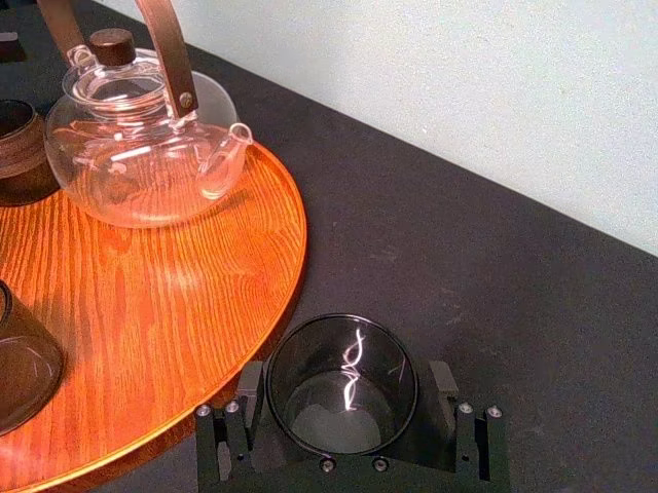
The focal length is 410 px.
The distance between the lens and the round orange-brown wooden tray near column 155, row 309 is 26 centimeters.
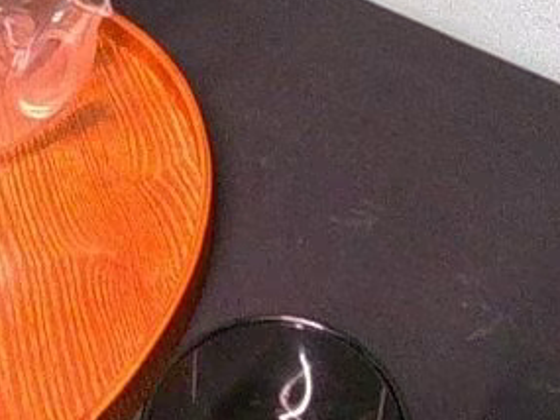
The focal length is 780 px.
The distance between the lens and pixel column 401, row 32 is 40 centimeters.
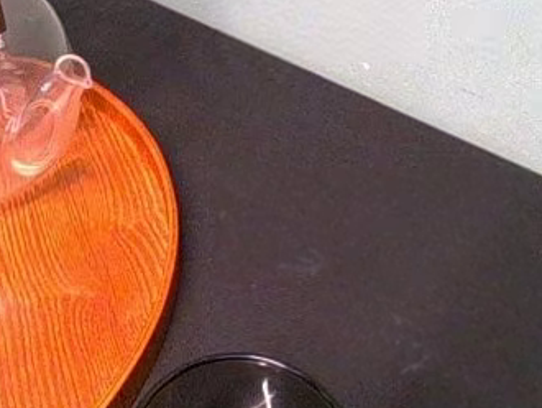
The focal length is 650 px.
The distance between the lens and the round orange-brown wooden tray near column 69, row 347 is 26 centimeters.
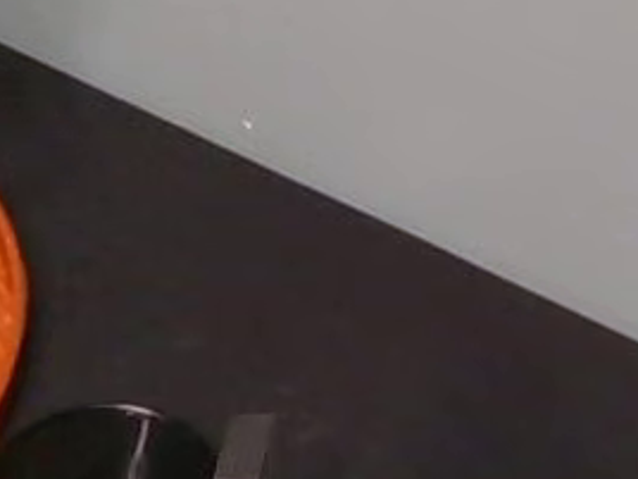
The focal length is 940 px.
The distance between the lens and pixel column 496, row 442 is 37 centimeters.
